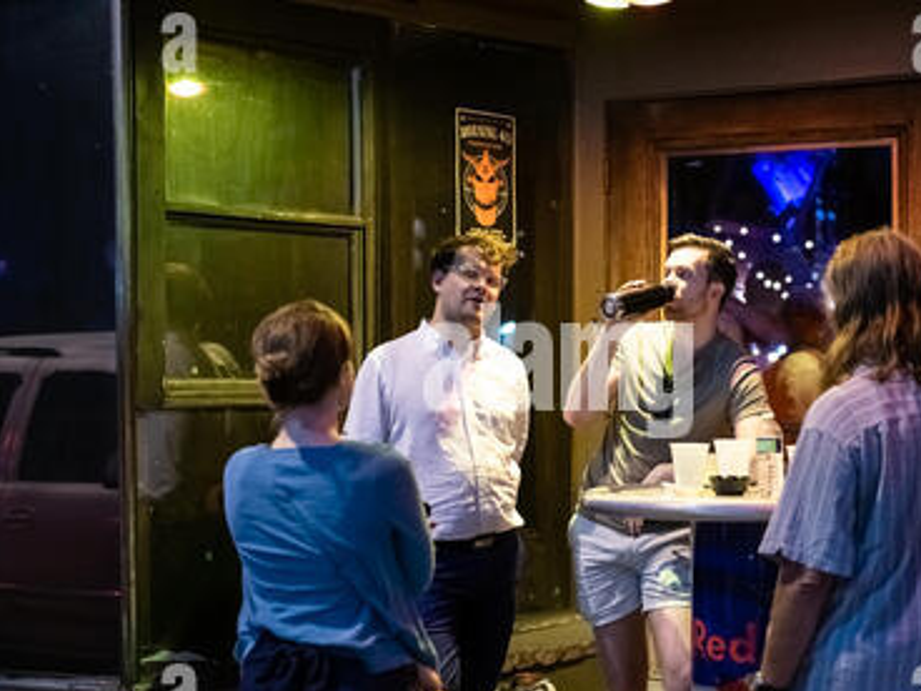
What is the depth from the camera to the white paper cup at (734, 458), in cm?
366.4
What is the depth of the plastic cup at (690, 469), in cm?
382.2
